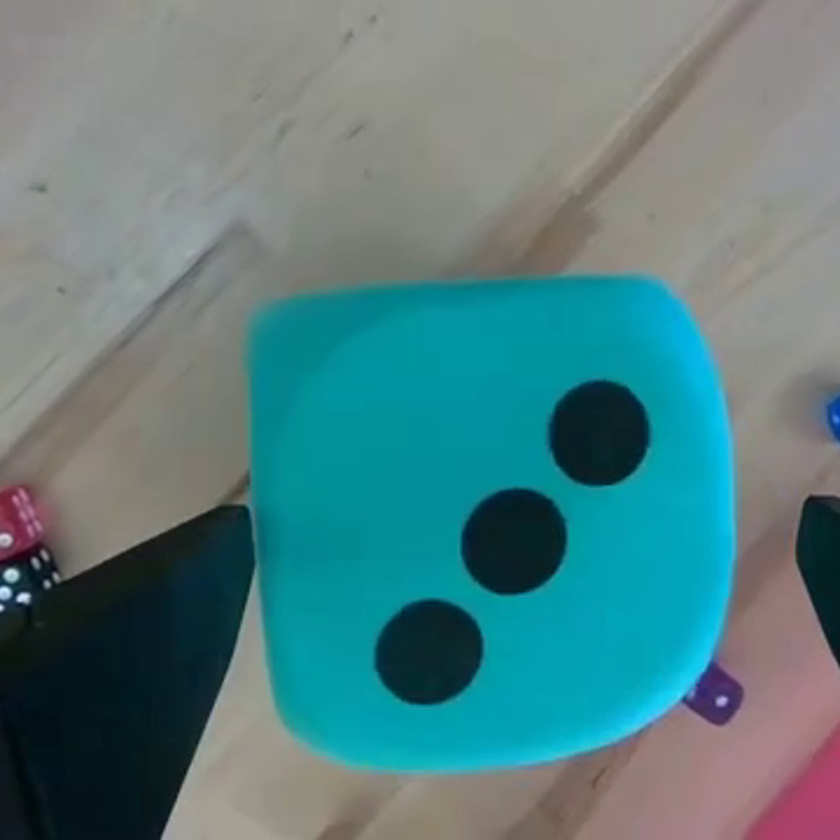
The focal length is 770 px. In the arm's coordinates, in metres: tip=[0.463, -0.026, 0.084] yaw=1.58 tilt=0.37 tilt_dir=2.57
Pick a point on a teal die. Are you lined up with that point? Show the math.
Teal die: pixel (488, 549)
Spot straight below the gripper: (528, 537)
Offset right in the picture ≈ -0.006 m
Offset up in the picture ≈ -0.002 m
Picture right, in the arm's axes = (cos(yaw), sin(yaw)) = (cos(1.58), sin(1.58)) = (-0.009, 1.000)
Picture up, in the arm's axes = (-sin(yaw), cos(yaw)) = (-1.000, -0.009)
Move = offset right * picture right + offset up * picture up = -0.006 * (-0.009, 1.000) + (-0.002) * (-1.000, -0.009) = (0.002, -0.006) m
New position = tip + move = (0.463, -0.026) + (0.002, -0.006) = (0.465, -0.032) m
Distance to move = sqrt(0.002^2 + (-0.006)^2) = 0.006 m
Lined up (within 0.02 m)? 0.006 < 0.02, so yes
